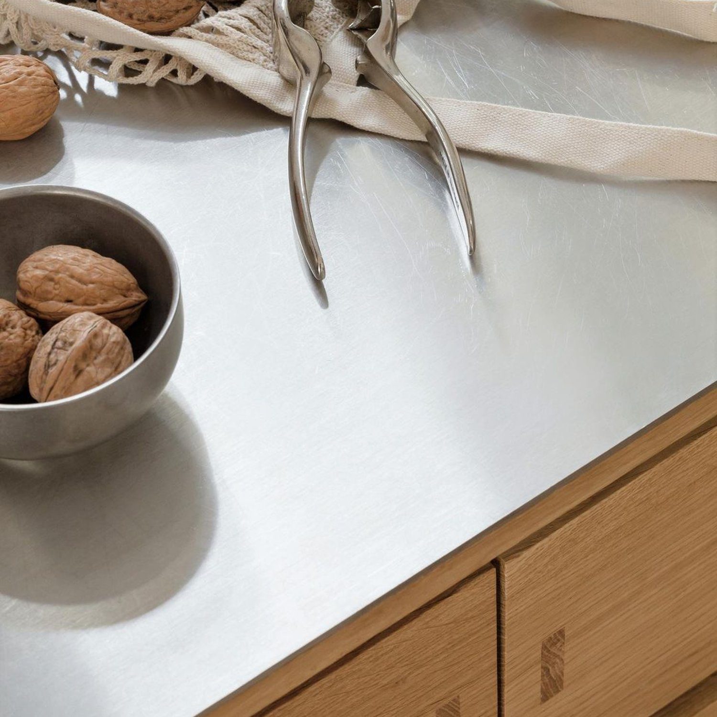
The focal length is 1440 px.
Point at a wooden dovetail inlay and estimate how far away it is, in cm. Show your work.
Pixel: (552, 665)
Edges: (546, 701), (559, 629)
Span in the image = √((559 - 546)² + (701 - 629)²) = 73 px
True span ≈ 2.6 cm
Distance from the camera = focal length · true span / span in the image = 1440 · 2.6 / 73 = 51.3 cm
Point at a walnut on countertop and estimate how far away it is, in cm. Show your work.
Pixel: (77, 286)
Edges: (17, 276), (146, 298)
Span in the image = √((146 - 17)² + (298 - 276)²) = 131 px
True span ≈ 4.0 cm
Distance from the camera = focal length · true span / span in the image = 1440 · 4.0 / 131 = 44.0 cm
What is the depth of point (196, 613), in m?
0.412
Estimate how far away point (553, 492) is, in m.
0.443
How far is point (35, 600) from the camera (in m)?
0.414
